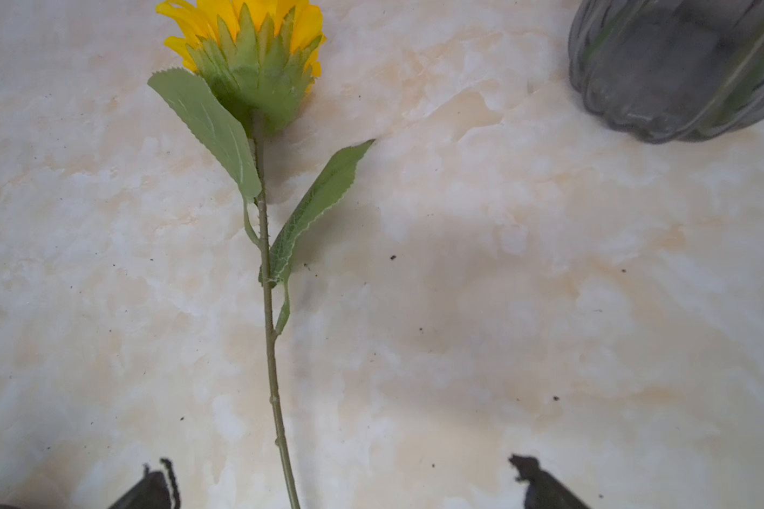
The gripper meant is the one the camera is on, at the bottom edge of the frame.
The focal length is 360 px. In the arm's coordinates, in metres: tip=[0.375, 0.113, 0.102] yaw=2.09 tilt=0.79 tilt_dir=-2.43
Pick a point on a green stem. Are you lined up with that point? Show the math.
Green stem: at (259, 118)
Spot straight below the gripper: (381, 460)
Gap right in the image ~ -0.060 m
Gap up in the image ~ 0.165 m
Image right, in the arm's axes = (cos(yaw), sin(yaw)) = (cos(2.09), sin(2.09)) = (-0.496, 0.868)
Image up, in the arm's axes = (-sin(yaw), cos(yaw)) = (-0.868, -0.496)
Move = gap right * image right + gap up * image up = -0.060 * (-0.496, 0.868) + 0.165 * (-0.868, -0.496) = (-0.113, -0.134) m
Goal = tip + move = (0.375, 0.113) + (-0.113, -0.134) = (0.262, -0.021) m
Distance to move = sqrt((-0.113)**2 + (-0.134)**2) = 0.175 m
Lined up (within 0.02 m)? 0.175 >= 0.02, so no
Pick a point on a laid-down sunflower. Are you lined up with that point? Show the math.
Laid-down sunflower: at (252, 39)
Spot straight below the gripper: (381, 460)
Gap right in the image ~ -0.051 m
Gap up in the image ~ 0.177 m
Image right, in the arm's axes = (cos(yaw), sin(yaw)) = (cos(2.09), sin(2.09)) = (-0.496, 0.868)
Image up, in the arm's axes = (-sin(yaw), cos(yaw)) = (-0.868, -0.496)
Move = gap right * image right + gap up * image up = -0.051 * (-0.496, 0.868) + 0.177 * (-0.868, -0.496) = (-0.128, -0.132) m
Goal = tip + move = (0.375, 0.113) + (-0.128, -0.132) = (0.247, -0.019) m
Distance to move = sqrt((-0.128)**2 + (-0.132)**2) = 0.184 m
Lined up (within 0.02 m)? 0.184 >= 0.02, so no
